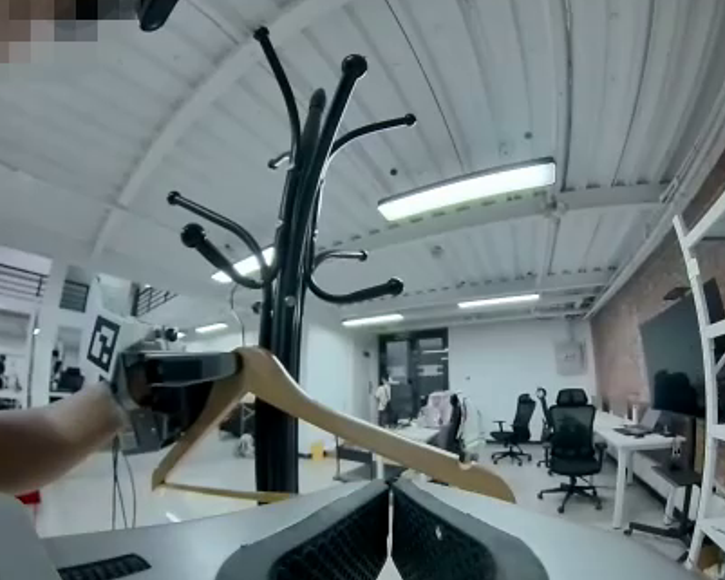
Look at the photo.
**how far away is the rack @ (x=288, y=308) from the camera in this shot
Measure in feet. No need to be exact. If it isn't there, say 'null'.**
1 foot

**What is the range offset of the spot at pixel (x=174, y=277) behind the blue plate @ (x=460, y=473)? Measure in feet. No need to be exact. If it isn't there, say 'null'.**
null

